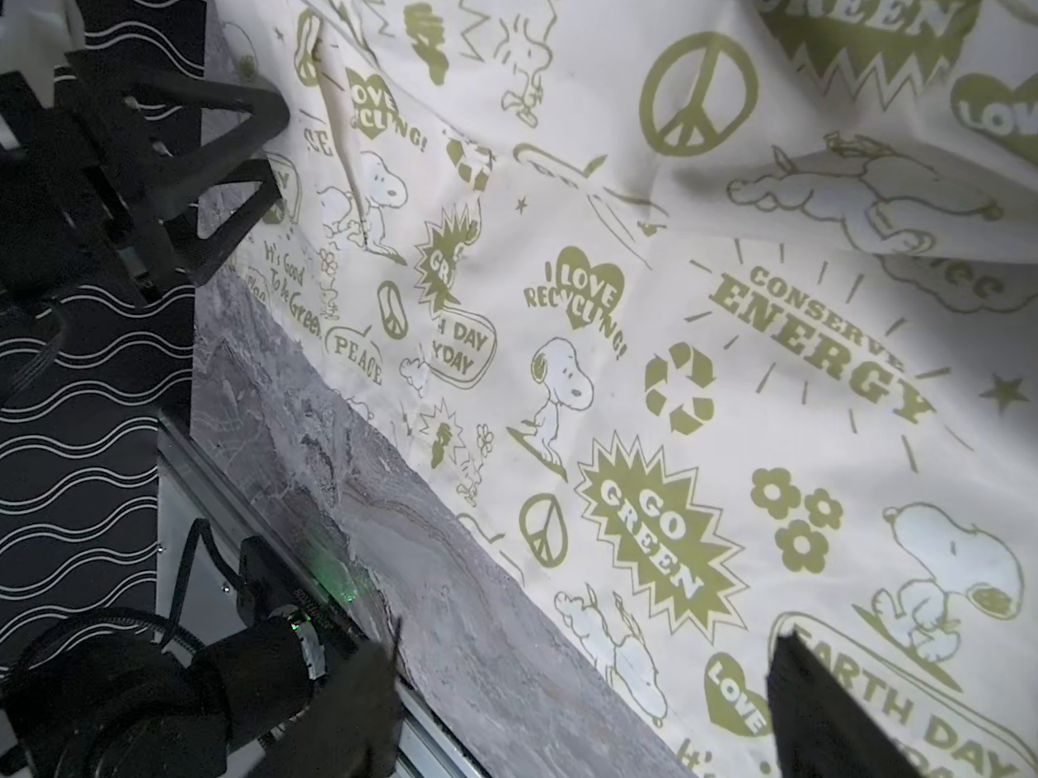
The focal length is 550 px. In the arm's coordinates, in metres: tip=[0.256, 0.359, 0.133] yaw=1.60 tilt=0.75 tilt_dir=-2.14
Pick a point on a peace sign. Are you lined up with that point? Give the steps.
Peace sign: pixel (683, 136)
Spot straight below the gripper: (786, 495)
Gap right in the picture ≈ -0.013 m
Gap up in the picture ≈ 0.101 m
Picture right, in the arm's axes = (cos(yaw), sin(yaw)) = (cos(1.60), sin(1.60)) = (-0.029, 1.000)
Picture up, in the arm's axes = (-sin(yaw), cos(yaw)) = (-1.000, -0.029)
Move = gap right * picture right + gap up * picture up = -0.013 * (-0.029, 1.000) + 0.101 * (-1.000, -0.029) = (-0.101, -0.016) m
Target = tip + move = (0.256, 0.359) + (-0.101, -0.016) = (0.155, 0.343) m
Distance to move = sqrt((-0.101)^2 + (-0.016)^2) = 0.102 m
Lined up (within 0.02 m)? 0.102 >= 0.02, so no
